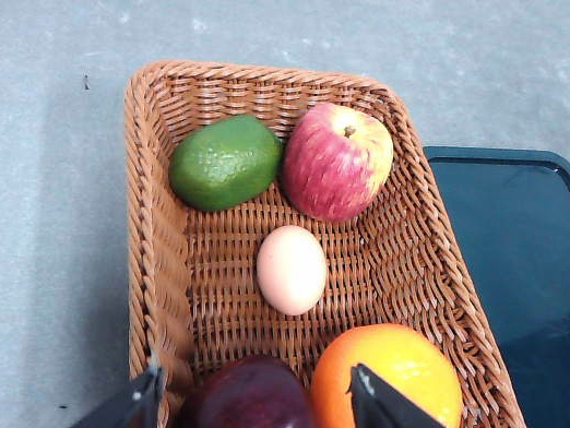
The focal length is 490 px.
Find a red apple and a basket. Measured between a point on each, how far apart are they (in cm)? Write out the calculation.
Red apple: pixel (337, 163), depth ≈ 30.5 cm
Basket: pixel (199, 310), depth ≈ 31.1 cm
Difference in the image plane ≈ 12.5 cm
Depth difference = 31.1 - 30.5 = 0.6 cm
Total distance = √(difference in the image plane² + depth difference²) = √(12.5² + 0.6²) = 12.5 cm
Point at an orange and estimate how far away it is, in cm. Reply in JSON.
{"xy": [393, 349], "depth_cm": 25.7}
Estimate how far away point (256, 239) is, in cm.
34.3
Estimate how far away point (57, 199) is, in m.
0.340
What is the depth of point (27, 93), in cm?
38.0
